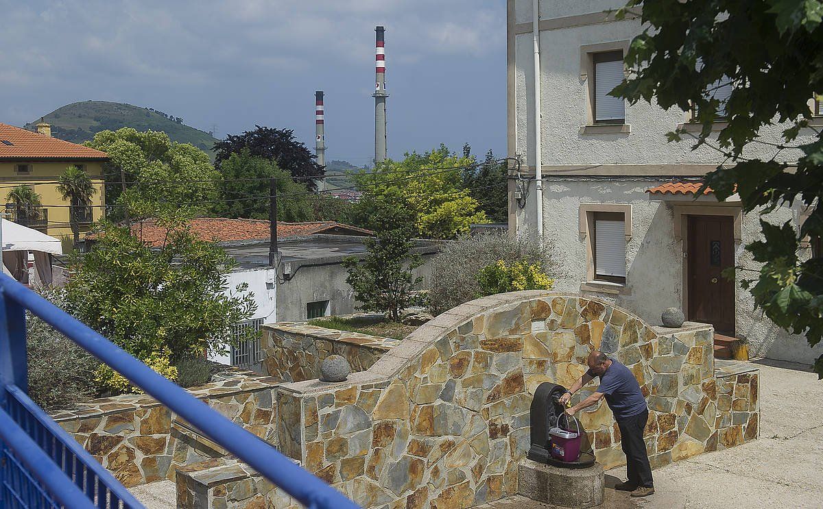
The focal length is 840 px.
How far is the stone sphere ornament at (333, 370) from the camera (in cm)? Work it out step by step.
Endpoints: (320, 368), (350, 368)
Actual size: about 30.2 cm
Apparent size = 350 - 320 = 30 px
Distance from the camera = focal length * actual size / apparent size = 840 * 30.2 / 30 = 845.6 cm
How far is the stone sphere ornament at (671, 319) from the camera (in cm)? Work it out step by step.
Endpoints: (660, 317), (684, 317)
Actual size: about 33.1 cm
Apparent size = 684 - 660 = 24 px
Distance from the camera = focal length * actual size / apparent size = 840 * 33.1 / 24 = 1158.5 cm
